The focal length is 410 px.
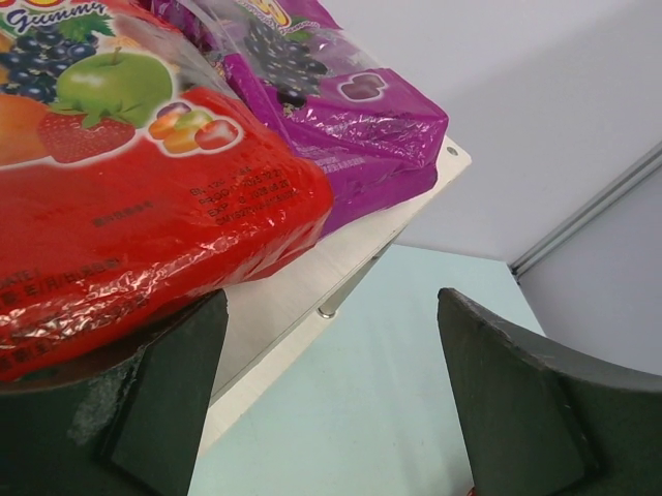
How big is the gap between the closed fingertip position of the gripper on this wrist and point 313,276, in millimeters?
32

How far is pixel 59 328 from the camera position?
0.267 ft

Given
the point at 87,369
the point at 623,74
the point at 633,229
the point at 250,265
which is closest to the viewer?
the point at 87,369

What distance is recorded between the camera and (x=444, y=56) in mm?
503

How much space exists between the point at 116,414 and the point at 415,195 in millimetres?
191

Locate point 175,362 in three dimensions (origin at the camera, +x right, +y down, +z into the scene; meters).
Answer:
(-0.041, 0.028, 0.103)

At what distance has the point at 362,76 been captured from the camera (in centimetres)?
21.7

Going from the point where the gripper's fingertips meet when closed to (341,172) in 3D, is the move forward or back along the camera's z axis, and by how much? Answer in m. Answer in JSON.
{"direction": "forward", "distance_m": 0.026}

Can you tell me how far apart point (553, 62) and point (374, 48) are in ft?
0.85

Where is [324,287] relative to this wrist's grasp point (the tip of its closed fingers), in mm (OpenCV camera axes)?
(-3, -2, 30)

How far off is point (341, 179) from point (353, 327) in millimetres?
493

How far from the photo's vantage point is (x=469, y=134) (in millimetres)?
617

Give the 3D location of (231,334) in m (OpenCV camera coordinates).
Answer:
(-0.037, 0.030, 0.146)

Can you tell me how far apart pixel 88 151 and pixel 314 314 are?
1.485 feet

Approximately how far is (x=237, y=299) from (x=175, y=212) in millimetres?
58

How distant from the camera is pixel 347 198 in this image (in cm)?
18.6

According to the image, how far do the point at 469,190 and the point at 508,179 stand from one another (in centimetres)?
7.3

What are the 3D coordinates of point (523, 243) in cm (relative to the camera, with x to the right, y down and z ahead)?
(43.2, -1.8, 91.7)

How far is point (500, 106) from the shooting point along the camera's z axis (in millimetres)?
587

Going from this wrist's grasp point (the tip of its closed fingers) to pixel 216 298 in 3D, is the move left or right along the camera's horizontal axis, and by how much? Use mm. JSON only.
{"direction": "left", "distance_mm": 36}

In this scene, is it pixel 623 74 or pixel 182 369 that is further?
pixel 623 74

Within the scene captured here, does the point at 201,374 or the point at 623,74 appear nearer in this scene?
the point at 201,374

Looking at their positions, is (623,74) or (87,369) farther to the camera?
(623,74)

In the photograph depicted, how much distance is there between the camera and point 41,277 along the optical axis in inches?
3.25

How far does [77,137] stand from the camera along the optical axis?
0.348ft

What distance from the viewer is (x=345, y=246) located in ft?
0.66

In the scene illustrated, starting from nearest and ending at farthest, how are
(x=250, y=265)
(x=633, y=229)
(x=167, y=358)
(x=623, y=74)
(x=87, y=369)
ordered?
(x=87, y=369) < (x=167, y=358) < (x=250, y=265) < (x=623, y=74) < (x=633, y=229)
